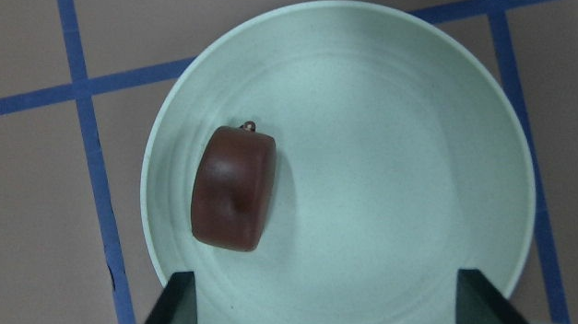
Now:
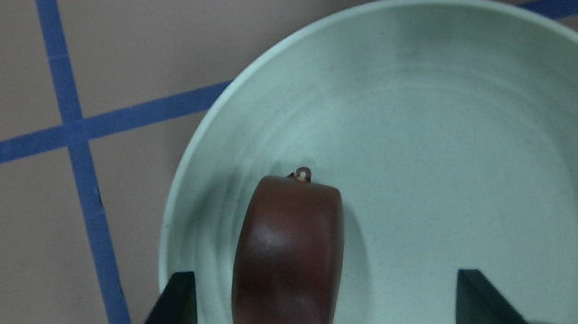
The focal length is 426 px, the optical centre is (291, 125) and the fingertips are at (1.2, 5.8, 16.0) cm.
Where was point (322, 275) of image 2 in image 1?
[254, 193]
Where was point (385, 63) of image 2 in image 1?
[315, 48]
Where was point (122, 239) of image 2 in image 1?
[114, 171]
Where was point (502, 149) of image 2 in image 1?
[398, 116]
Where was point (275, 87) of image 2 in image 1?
[231, 61]
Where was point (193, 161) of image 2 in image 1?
[168, 112]
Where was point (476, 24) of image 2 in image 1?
[378, 23]
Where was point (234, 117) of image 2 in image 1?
[200, 82]
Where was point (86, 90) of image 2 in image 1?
[91, 57]
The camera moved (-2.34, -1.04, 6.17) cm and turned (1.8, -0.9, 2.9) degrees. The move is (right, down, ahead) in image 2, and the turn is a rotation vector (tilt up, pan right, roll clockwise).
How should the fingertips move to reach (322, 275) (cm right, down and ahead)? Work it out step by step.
In image 1: (254, 193)
Lens distortion: small
Corrected for the turn = (254, 193) rotated by (-1.8, 0.9, -2.9) degrees = (264, 208)
Shift in y = 208 - 275 = -67 px
Pixels from centre = 208 - 125 = 83 px
Depth = (focal length * move down - pixels from centre * move ahead) / shift = (426 * (-1.04) - 83 * 6.17) / (-67) = (-443.04 - 512.11) / (-67) = -955.15 / (-67) = 14.3 cm
Right of the camera = (x - centre x) * depth / focal length = (322 - 291) * 14.3 / 426 = 1.0 cm
Down from the camera = (y - centre y) * depth / focal length = (275 - 125) * 14.3 / 426 = 5.0 cm
From the fingertips = (right, down, depth) - fingertips = (1.0, 5.0, 14.3) - (1.2, 5.8, 16.0) = (-0.2, -0.8, -1.7) cm
If I closed now, would that point be between the fingertips? yes
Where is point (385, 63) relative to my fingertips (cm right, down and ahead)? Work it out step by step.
In image 1: (315, 48)
Lens distortion: small
Corrected for the turn = (315, 48) rotated by (-1.8, 0.9, -2.9) degrees = (318, 60)
Shift in x = 318 - 385 = -67 px
Pixels from centre = 318 - 291 = 27 px
Depth = (focal length * move right - pixels from centre * move ahead) / shift = (426 * (-2.34) - 27 * 6.17) / (-67) = (-996.84 - 166.59) / (-67) = -1163.43 / (-67) = 17.4 cm
Right of the camera = (x - centre x) * depth / focal length = (385 - 291) * 17.4 / 426 = 3.8 cm
Down from the camera = (y - centre y) * depth / focal length = (63 - 125) * 17.4 / 426 = -2.5 cm
From the fingertips = (right, down, depth) - fingertips = (3.8, -2.5, 17.4) - (1.2, 5.8, 16.0) = (2.6, -8.3, 1.4) cm
If I closed now, would that point be between the fingertips? no
